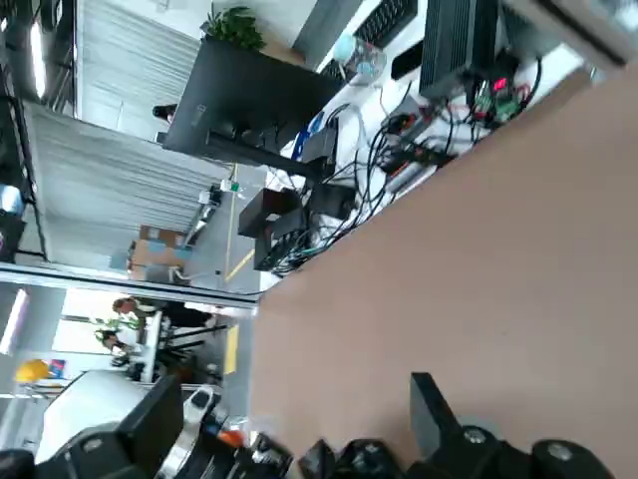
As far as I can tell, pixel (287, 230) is 110.8 cm from the camera.
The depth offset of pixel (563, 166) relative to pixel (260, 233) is -80.7 cm.
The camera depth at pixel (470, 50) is 60.3 cm.
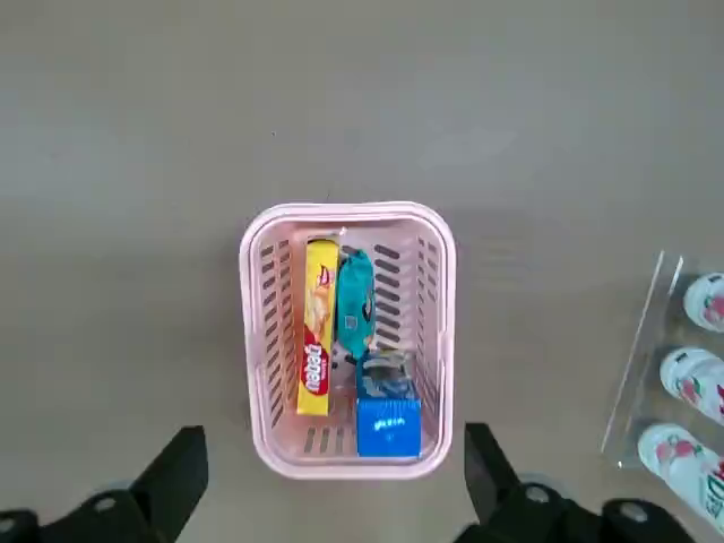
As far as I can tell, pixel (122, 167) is 53.7 cm from the camera.
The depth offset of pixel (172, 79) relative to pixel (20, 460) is -9.7 cm.
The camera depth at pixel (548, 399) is 58.2 cm.
